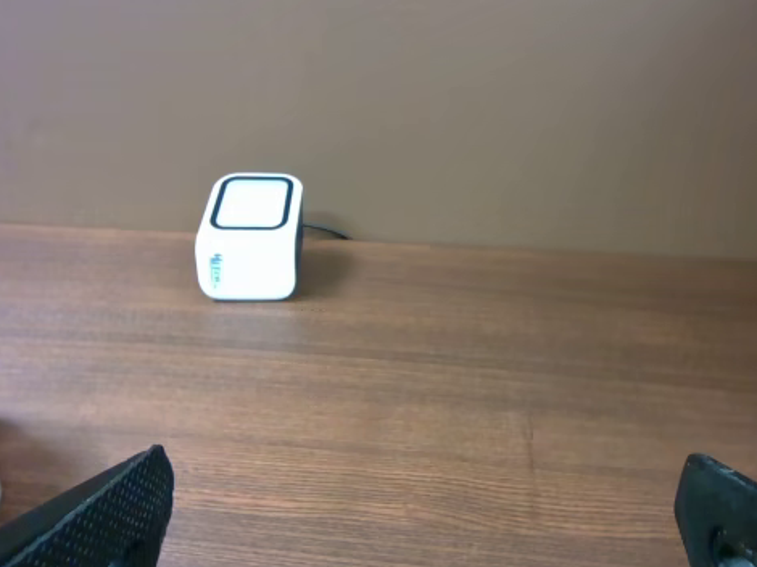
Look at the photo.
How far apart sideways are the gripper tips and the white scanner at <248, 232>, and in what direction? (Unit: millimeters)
Laterally, the white scanner at <248, 232> lies away from the gripper tips by 165 millimeters left.
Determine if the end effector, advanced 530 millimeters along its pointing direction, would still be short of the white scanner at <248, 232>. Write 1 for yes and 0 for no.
0
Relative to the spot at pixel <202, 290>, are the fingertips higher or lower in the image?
In the image, the fingertips appear lower than the spot at pixel <202, 290>.
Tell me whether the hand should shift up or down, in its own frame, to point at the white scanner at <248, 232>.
To aim directly at the white scanner at <248, 232>, the end effector must shift, in its own frame, down.
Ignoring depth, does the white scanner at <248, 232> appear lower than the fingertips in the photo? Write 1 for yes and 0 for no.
0.
